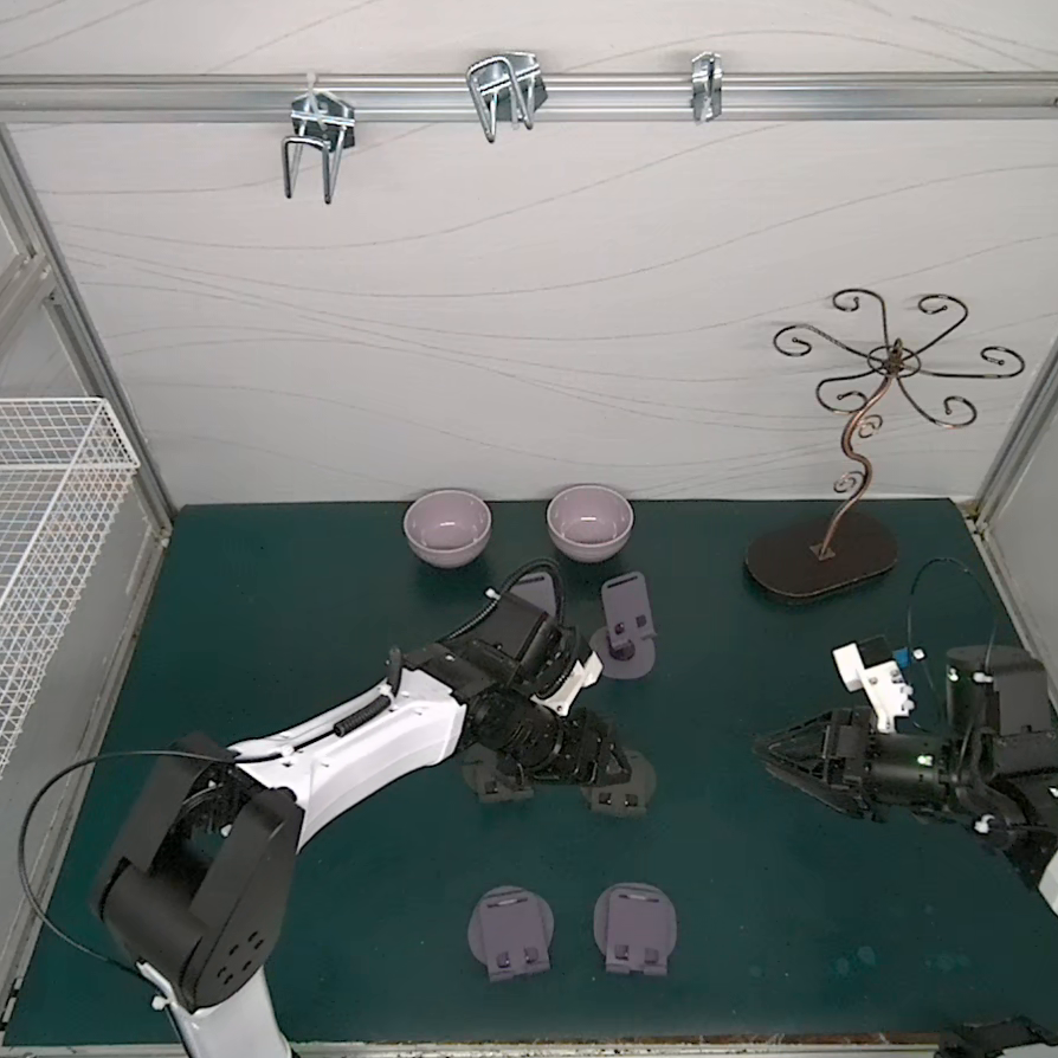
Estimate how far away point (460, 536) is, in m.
1.17
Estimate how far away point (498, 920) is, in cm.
85.8
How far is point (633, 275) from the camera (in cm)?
100.8
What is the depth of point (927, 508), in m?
1.26
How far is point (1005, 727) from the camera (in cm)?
60.7
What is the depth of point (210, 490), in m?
1.24
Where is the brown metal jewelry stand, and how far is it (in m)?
(820, 557), 1.172 m
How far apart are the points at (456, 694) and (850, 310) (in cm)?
67.9
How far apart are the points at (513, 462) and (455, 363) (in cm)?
17.7
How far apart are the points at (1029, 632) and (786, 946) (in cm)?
60.0
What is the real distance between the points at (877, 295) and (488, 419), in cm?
50.1
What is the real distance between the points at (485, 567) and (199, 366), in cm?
44.7
